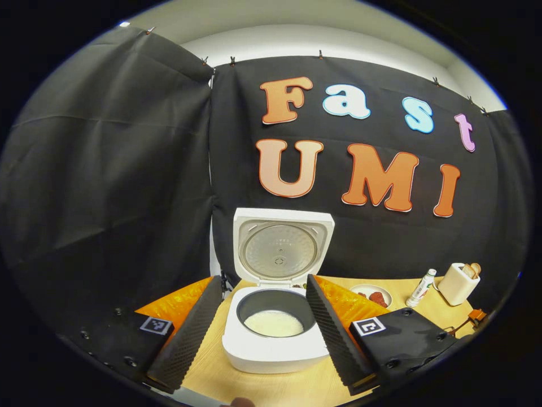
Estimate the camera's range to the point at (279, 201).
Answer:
0.849 meters
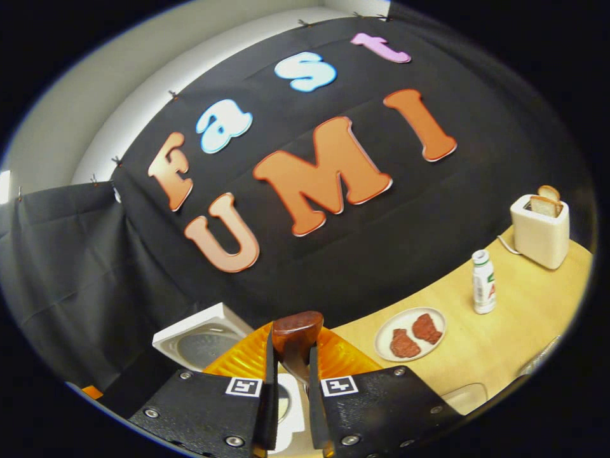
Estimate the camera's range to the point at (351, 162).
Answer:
0.556 meters
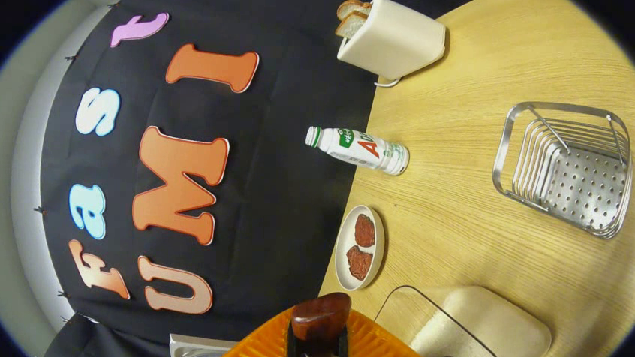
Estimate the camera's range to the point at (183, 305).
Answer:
0.685 meters
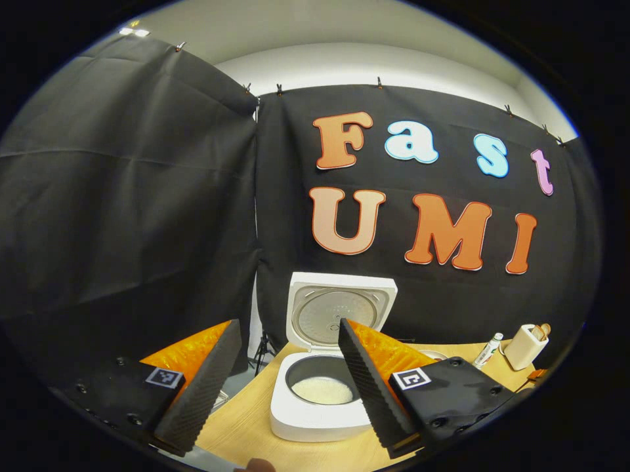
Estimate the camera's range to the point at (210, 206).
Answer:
0.710 meters
